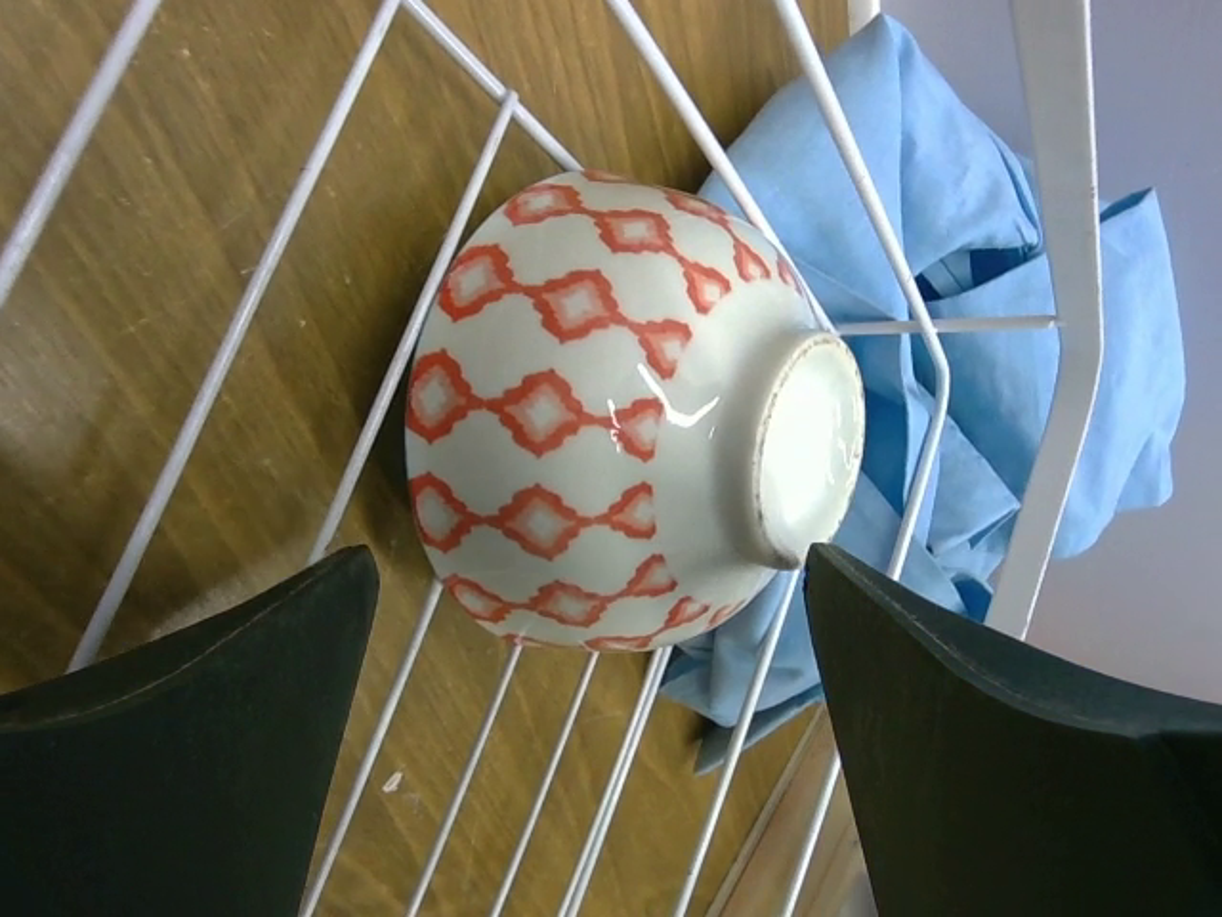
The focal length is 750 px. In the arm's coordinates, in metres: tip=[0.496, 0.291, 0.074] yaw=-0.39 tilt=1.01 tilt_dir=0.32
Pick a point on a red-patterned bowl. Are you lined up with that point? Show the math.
Red-patterned bowl: pixel (592, 402)
Where the gripper would land, going straight down: (585, 561)
Error right in the picture ≈ -0.004 m
Error up in the picture ≈ 0.033 m
Picture right, in the arm's axes = (cos(yaw), sin(yaw)) = (cos(-0.39), sin(-0.39)) = (0.925, -0.380)
Picture up, in the arm's axes = (-sin(yaw), cos(yaw)) = (0.380, 0.925)
Move = error right × picture right + error up × picture up = -0.004 × (0.925, -0.380) + 0.033 × (0.380, 0.925) = (0.009, 0.032) m
Target = tip + move = (0.496, 0.291) + (0.009, 0.032) = (0.505, 0.323) m
Distance to move = √(0.009² + 0.032²) = 0.033 m
Lined up (within 0.02 m)? 0.033 ≥ 0.02, so no
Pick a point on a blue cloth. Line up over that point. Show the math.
Blue cloth: pixel (993, 287)
Where the gripper would land, going straight down: (585, 561)
Error right in the picture ≈ 0.174 m
Error up in the picture ≈ 0.045 m
Picture right, in the arm's axes = (cos(yaw), sin(yaw)) = (cos(-0.39), sin(-0.39)) = (0.925, -0.380)
Picture up, in the arm's axes = (-sin(yaw), cos(yaw)) = (0.380, 0.925)
Move = error right × picture right + error up × picture up = 0.174 × (0.925, -0.380) + 0.045 × (0.380, 0.925) = (0.178, -0.024) m
Target = tip + move = (0.496, 0.291) + (0.178, -0.024) = (0.674, 0.267) m
Distance to move = √(0.178² + (-0.024)²) = 0.180 m
Lined up before moving (within 0.02 m)? 0.180 ≥ 0.02, so no
